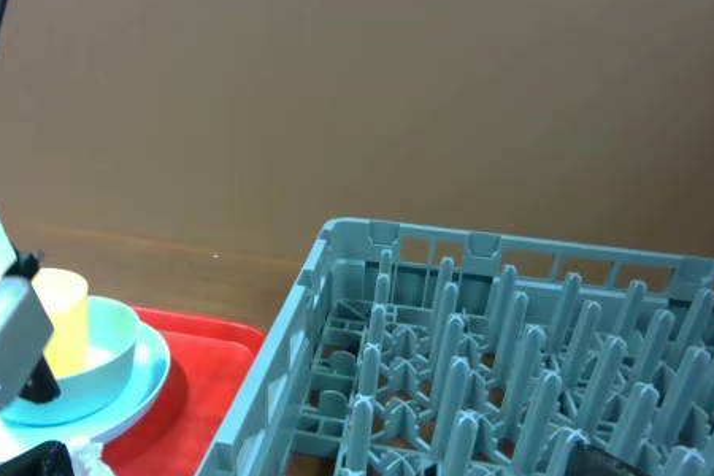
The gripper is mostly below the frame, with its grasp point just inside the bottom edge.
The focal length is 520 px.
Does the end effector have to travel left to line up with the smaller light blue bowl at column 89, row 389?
Yep.
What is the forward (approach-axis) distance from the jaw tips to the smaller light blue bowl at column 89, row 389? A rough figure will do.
20 centimeters.
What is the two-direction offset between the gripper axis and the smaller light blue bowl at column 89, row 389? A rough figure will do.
Left by 15 centimeters, down by 14 centimeters.
